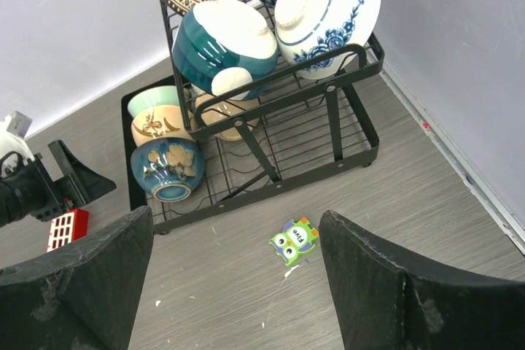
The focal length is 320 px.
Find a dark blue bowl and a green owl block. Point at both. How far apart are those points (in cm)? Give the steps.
Dark blue bowl: pixel (167, 160), depth ≈ 47.4 cm
Green owl block: pixel (292, 243), depth ≈ 47.8 cm
Gap in the image plane ≈ 22.6 cm
Depth gap = 47.8 - 47.4 = 0.4 cm
Straight-line distance = √(gap in the image plane² + depth gap²) = √(22.6² + 0.4²) = 22.6 cm
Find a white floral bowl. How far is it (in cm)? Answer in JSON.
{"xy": [319, 25], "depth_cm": 28.1}
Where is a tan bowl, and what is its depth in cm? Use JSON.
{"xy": [158, 122], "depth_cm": 51.0}
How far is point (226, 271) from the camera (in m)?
0.513
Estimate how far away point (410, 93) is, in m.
0.518
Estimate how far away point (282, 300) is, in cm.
47.2
